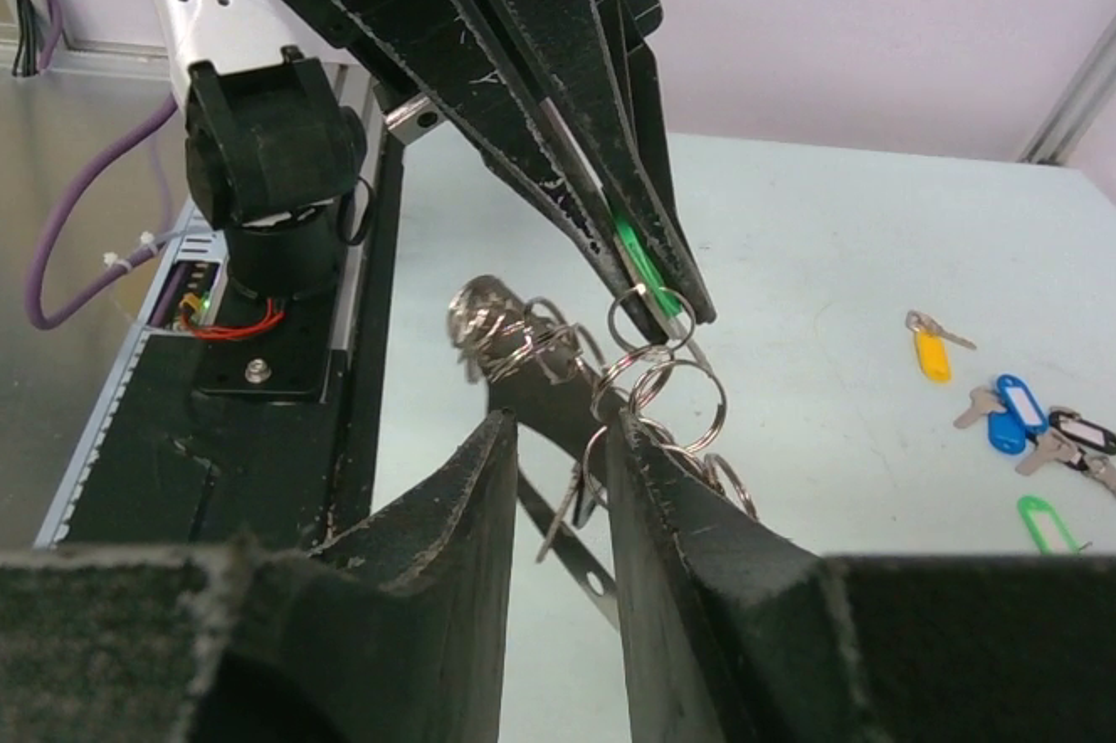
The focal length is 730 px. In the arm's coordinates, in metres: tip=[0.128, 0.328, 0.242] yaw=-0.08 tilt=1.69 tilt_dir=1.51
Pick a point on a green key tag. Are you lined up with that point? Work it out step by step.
Green key tag: pixel (1049, 533)
Where the gripper would land if lowered vertically: below the picture
Gap right in the picture ≈ 0.324 m
Gap up in the picture ≈ 0.134 m
Picture right, in the arm's axes = (cos(yaw), sin(yaw)) = (cos(-0.08), sin(-0.08)) = (0.997, -0.080)
Picture up, in the arm's axes = (-sin(yaw), cos(yaw)) = (0.080, 0.997)
Move = gap right · picture right + gap up · picture up = 0.324 · (0.997, -0.080) + 0.134 · (0.080, 0.997) = (0.334, 0.108) m
New position = tip + move = (0.128, 0.328) + (0.334, 0.108) = (0.462, 0.436) m
Distance to move = √(0.334² + 0.108²) = 0.351 m
Lined up (within 0.02 m)? 0.351 ≥ 0.02, so no
